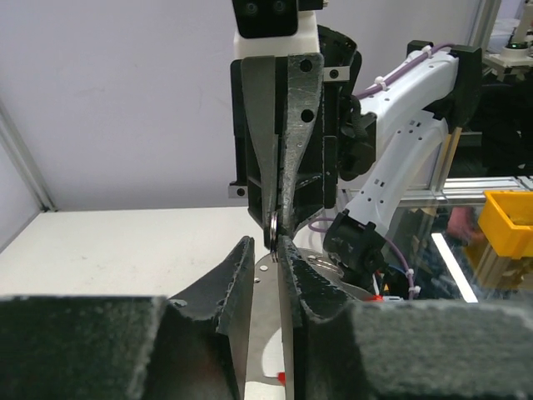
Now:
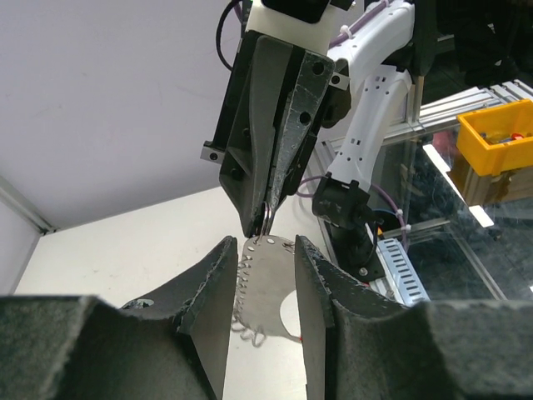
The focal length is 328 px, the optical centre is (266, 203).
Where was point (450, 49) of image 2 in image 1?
[476, 145]
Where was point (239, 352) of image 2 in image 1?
hidden
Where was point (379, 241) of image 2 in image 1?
[384, 296]
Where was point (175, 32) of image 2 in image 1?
[231, 48]
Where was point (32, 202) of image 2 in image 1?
[45, 177]
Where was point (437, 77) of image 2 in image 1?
[459, 167]
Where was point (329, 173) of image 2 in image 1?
[346, 210]
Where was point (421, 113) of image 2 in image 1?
[446, 185]
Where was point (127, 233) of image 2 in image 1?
[126, 229]
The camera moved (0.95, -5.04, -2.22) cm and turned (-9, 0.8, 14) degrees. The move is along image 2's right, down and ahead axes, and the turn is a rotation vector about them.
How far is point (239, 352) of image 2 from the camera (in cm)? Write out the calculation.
In image 1: hidden, so can't triangulate
Estimated depth ~ 52.1 cm
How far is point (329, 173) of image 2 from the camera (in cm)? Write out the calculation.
In image 1: (346, 210)
Lens distortion: small
Without the rotation = (346, 210) rotated by (9, -0.8, -14) degrees = (335, 139)
Shift in y = 139 - 173 = -34 px
Pixels from centre = 139 - 203 = -64 px
Depth = (focal length * move down - pixels from centre * move ahead) / shift = (328 * (-5.04) - (-64) * (-2.22)) / (-34) = (-1653.12 - 142.08) / (-34) = -1795.2 / (-34) = 52.8 cm
